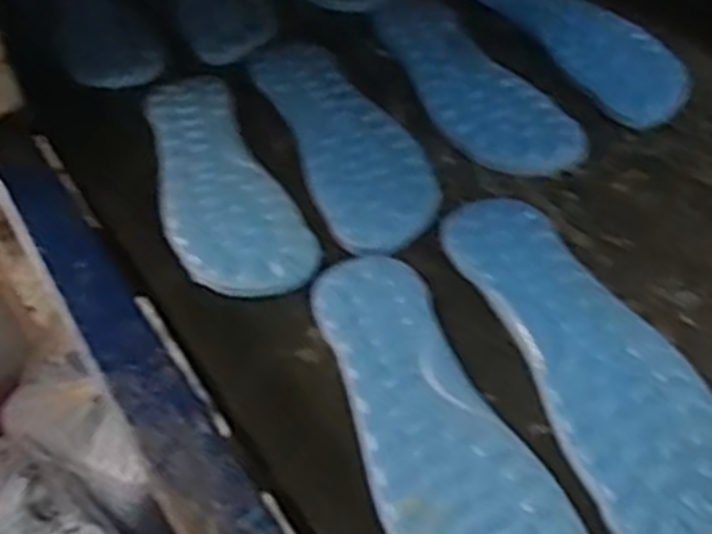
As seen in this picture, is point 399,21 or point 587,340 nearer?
point 587,340

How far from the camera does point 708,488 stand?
421 mm

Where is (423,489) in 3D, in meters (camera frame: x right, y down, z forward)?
(0.032, 0.105, 0.435)

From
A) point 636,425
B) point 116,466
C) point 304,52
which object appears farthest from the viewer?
point 116,466

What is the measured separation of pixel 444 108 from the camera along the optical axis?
637 millimetres

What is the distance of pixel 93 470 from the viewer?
106.5 centimetres

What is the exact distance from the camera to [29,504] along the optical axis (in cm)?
103.4

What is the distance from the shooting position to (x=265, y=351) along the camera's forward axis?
0.523m

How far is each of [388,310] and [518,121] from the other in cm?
19.0

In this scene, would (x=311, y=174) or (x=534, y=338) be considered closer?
(x=534, y=338)

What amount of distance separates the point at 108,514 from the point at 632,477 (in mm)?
747

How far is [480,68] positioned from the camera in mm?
671

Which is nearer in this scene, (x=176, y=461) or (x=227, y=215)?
(x=176, y=461)

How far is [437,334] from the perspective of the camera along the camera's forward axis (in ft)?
1.659

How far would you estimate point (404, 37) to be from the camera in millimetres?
711

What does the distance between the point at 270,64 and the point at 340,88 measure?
0.066m

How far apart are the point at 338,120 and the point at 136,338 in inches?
8.63

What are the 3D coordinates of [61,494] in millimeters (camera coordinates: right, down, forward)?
(-329, 255, 1046)

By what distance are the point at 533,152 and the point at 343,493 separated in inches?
10.87

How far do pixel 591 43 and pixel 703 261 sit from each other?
235mm

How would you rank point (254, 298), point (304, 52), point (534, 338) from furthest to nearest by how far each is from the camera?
point (304, 52)
point (254, 298)
point (534, 338)

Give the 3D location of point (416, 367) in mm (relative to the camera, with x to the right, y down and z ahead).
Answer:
(33, 53, 489)

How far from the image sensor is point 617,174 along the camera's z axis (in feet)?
1.914
